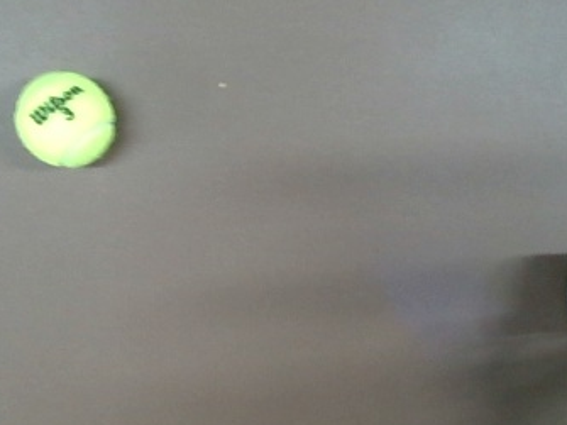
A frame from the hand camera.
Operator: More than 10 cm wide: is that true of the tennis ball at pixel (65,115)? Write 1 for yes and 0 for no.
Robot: 0
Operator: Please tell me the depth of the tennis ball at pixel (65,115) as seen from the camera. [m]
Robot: 0.451 m
